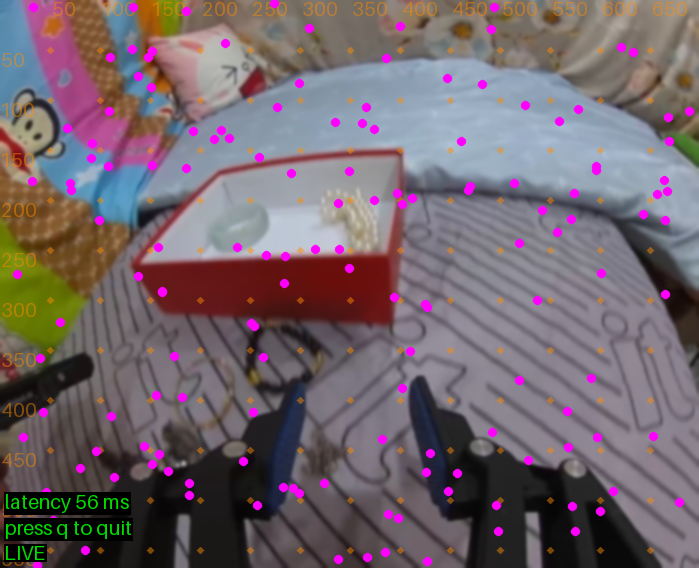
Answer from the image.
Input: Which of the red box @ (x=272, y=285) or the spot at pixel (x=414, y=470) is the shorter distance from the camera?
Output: The spot at pixel (x=414, y=470).
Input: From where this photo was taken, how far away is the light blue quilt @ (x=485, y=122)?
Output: 46.2 cm.
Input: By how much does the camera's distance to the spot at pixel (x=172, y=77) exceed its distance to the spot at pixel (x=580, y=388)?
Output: 53.7 cm.
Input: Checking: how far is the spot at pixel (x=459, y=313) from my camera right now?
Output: 23.1 cm.
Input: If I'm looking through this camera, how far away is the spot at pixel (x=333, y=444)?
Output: 17.6 cm.
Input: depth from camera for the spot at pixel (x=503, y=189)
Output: 32.9 cm.
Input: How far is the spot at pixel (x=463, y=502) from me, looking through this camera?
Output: 5.8 cm.
